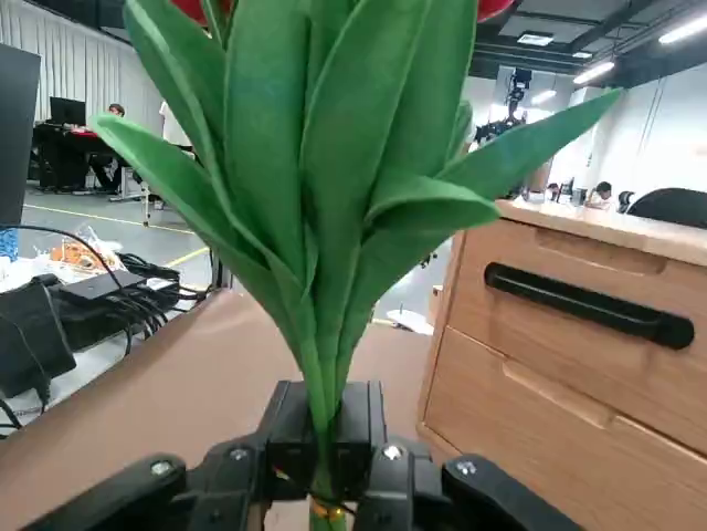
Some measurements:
Prompt: For the log: distance between the spot at column 519, row 241 and the spot at column 66, row 49? [centimeters] Return JSON.
Response: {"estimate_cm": 690}

Prompt: What's the range from the camera to the spot at column 66, row 49? [centimeters] Return JSON.
Response: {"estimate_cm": 542}

Prompt: how far past the dark handle bar @ column 584, row 306 is the spot at column 56, row 446, depth-wise
[centimeters] Return JSON.
Response: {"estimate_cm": 9}

Prompt: From the camera, how far is the spot at column 519, row 241? [centimeters] Return JSON.
Response: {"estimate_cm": 46}

Prompt: Distance, the spot at column 456, row 366 to the dark handle bar @ column 584, row 306? [centimeters] Return JSON.
Response: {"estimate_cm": 20}

